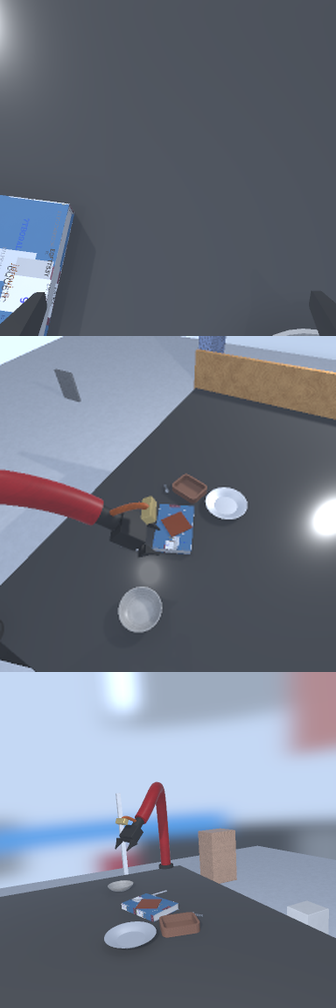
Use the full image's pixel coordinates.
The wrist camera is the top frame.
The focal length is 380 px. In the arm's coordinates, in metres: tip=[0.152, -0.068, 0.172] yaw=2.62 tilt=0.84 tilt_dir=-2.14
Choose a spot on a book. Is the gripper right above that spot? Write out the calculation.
Book: at (5, 246)
Going straight down, the gripper lands at: (160, 324)
Gap right in the picture ~ -0.119 m
Gap up in the picture ~ 0.054 m
Picture right, in the arm's axes = (cos(yaw), sin(yaw)) = (cos(2.62), sin(2.62)) = (-0.867, 0.498)
Picture up, in the arm's axes = (-sin(yaw), cos(yaw)) = (-0.498, -0.867)
Move = gap right * picture right + gap up * picture up = -0.119 * (-0.867, 0.498) + 0.054 * (-0.498, -0.867) = (0.076, -0.106) m
New position = tip + move = (0.152, -0.068) + (0.076, -0.106) = (0.228, -0.174) m
Length of the move = sqrt(0.076**2 + (-0.106)**2) = 0.130 m
Lined up (within 0.02 m)? 0.130 >= 0.02, so no
